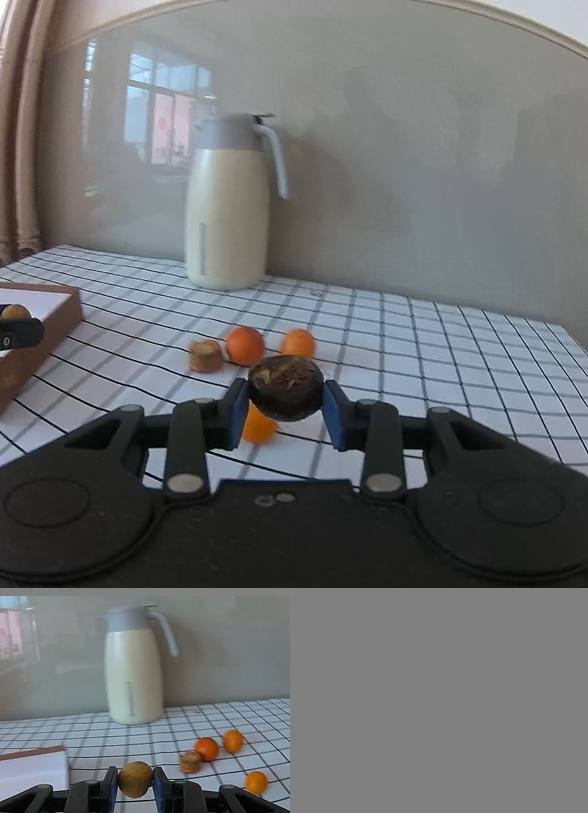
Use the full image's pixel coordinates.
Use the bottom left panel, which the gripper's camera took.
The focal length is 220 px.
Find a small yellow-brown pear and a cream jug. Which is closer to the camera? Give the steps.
Small yellow-brown pear: at (135, 779), depth: about 14.0 cm
Cream jug: at (134, 670), depth: about 46.4 cm
Compare the depths: 14.0 < 46.4
Closer to the camera: small yellow-brown pear
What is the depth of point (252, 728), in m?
0.44
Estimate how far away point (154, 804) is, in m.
0.27
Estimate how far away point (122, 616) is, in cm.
43.4
